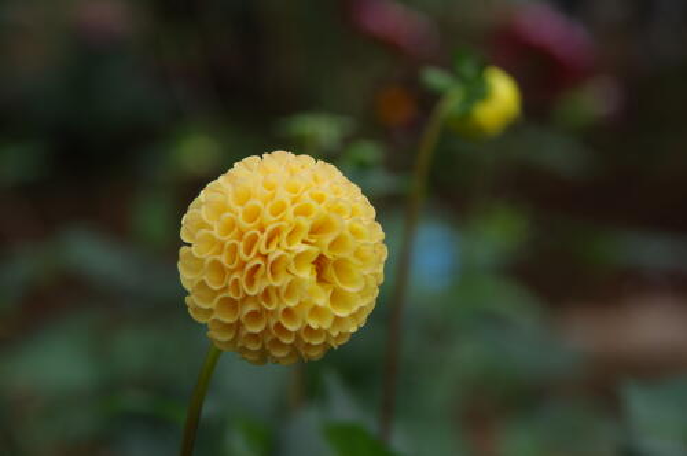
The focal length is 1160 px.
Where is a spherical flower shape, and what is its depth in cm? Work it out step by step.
Location: (280, 258)
Edges: (258, 363), (302, 157)
Apparent span = sqrt((302 - 258)^2 + (363 - 157)^2) = 211 px
Real span ≈ 5.4 cm
Depth = focal length * real span / apparent span = 1160 * 5.4 / 211 = 29.7 cm
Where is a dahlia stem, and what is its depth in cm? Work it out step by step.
Location: (407, 256)
Edges: (382, 437), (445, 94)
Apparent span = sqrt((445 - 382)^2 + (437 - 94)^2) = 349 px
Real span ≈ 11.6 cm
Depth = focal length * real span / apparent span = 1160 * 11.6 / 349 = 38.6 cm
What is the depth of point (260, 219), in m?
0.30
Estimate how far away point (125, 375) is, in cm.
57.6
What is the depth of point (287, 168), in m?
0.30
